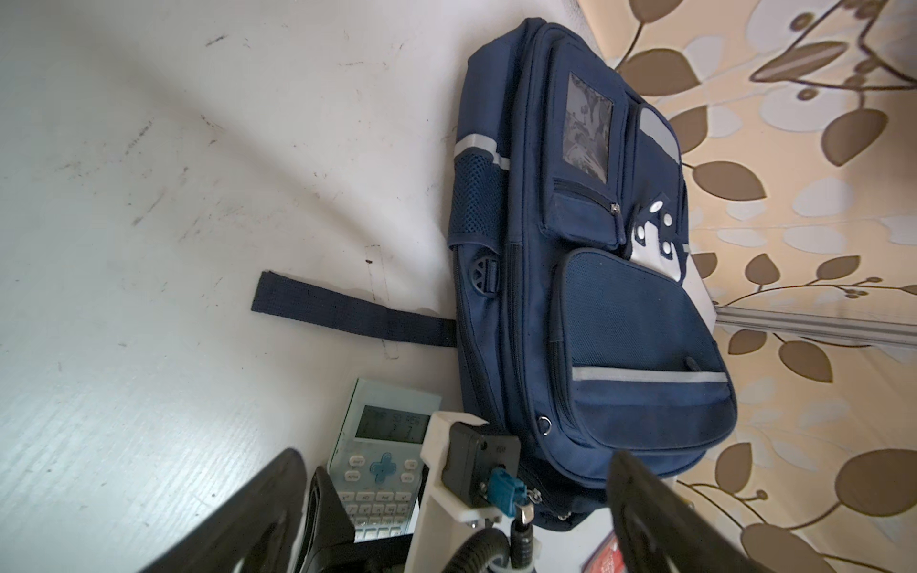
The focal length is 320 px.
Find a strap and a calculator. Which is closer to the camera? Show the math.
Strap: at (284, 297), depth ≈ 21.6 cm
Calculator: at (374, 466), depth ≈ 24.3 cm
Depths: 21.6 < 24.3
Closer to the camera: strap
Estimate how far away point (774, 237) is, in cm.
57.8
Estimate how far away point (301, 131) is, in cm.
21.8
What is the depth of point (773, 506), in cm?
62.6
